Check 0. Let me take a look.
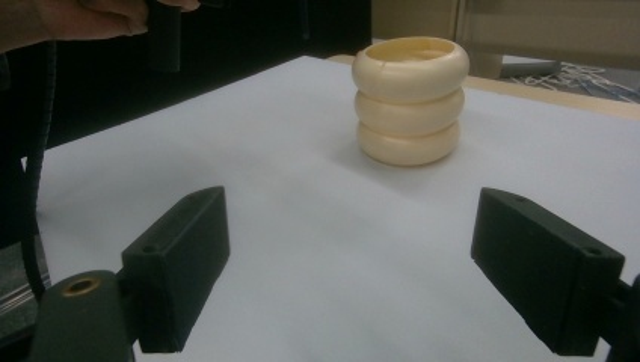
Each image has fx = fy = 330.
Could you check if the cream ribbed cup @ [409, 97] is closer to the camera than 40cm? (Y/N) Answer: Y
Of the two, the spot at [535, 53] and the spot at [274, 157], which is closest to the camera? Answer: That would be the spot at [274, 157].
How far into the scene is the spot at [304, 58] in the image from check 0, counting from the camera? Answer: About 64.9cm from the camera.
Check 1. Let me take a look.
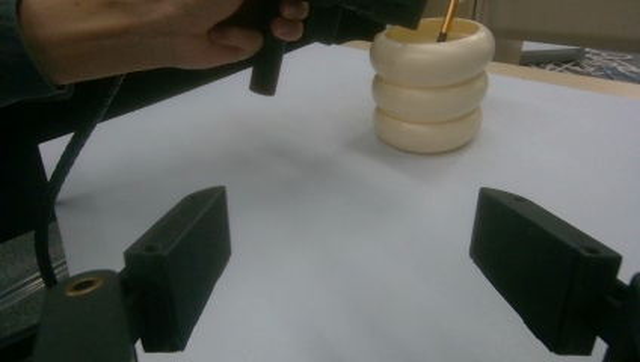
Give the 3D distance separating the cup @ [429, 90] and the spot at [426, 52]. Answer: ~3.2cm
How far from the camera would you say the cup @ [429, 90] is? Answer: About 26.6cm.
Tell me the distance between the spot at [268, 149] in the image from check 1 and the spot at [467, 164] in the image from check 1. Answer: Somewhere around 19.7cm.
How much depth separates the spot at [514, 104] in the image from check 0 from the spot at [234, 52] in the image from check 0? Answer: My estimate is 49.3cm.
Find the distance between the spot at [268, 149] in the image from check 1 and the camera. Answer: Estimated at 35.2cm.
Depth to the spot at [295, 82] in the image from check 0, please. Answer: Roughly 54.4cm from the viewpoint.
